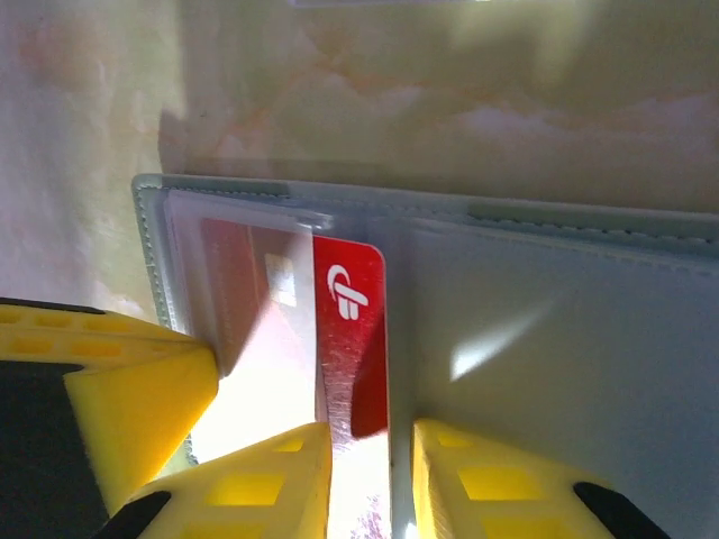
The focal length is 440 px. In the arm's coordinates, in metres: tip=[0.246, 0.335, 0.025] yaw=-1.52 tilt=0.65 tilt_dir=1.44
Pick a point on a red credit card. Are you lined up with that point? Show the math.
Red credit card: at (348, 266)
Where the gripper would land if lowered straight down: (380, 432)
Error right in the image ≈ -0.007 m
Error up in the image ≈ 0.037 m
Image right, in the arm's axes = (cos(yaw), sin(yaw)) = (cos(-1.52), sin(-1.52)) = (0.051, -0.999)
Image up, in the arm's axes = (-sin(yaw), cos(yaw)) = (0.999, 0.051)
Move = error right · image right + error up · image up = -0.007 · (0.051, -0.999) + 0.037 · (0.999, 0.051) = (0.037, 0.009) m
New position = tip + move = (0.246, 0.335) + (0.037, 0.009) = (0.283, 0.344) m
Length of the move = √(0.037² + 0.009²) = 0.038 m
Lined up (within 0.02 m)? 0.038 ≥ 0.02, so no
